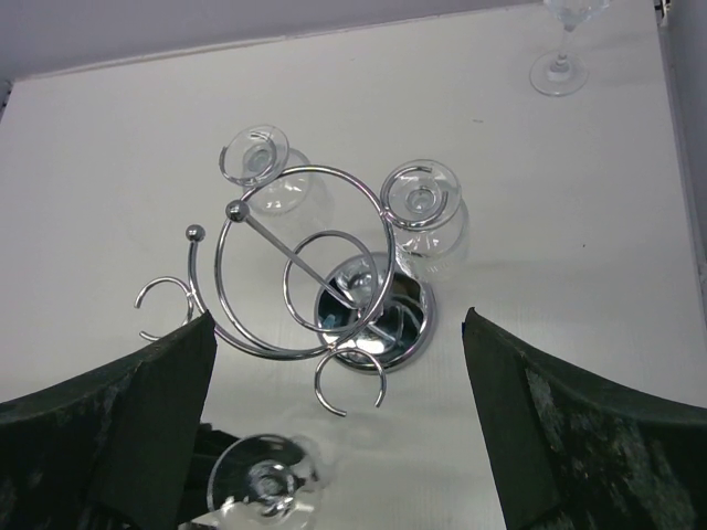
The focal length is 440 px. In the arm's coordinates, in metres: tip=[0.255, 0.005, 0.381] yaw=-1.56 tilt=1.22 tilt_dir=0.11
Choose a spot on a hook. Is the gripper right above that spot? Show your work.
Hook: pixel (327, 405)
Spot straight below the gripper: (434, 388)
Offset right in the picture: about -0.123 m
Offset up in the picture: about -0.016 m
Picture right, in the arm's axes = (cos(yaw), sin(yaw)) = (cos(-1.56), sin(-1.56)) = (0.011, -1.000)
Picture up, in the arm's axes = (-sin(yaw), cos(yaw)) = (1.000, 0.011)
Move = offset right * picture right + offset up * picture up = -0.123 * (0.011, -1.000) + (-0.016) * (1.000, 0.011) = (-0.017, 0.123) m
Goal = tip + move = (0.255, 0.005) + (-0.017, 0.123) = (0.238, 0.128) m
Distance to move = sqrt((-0.017)^2 + 0.123^2) = 0.124 m
Lined up (within 0.02 m)? 0.124 >= 0.02, so no
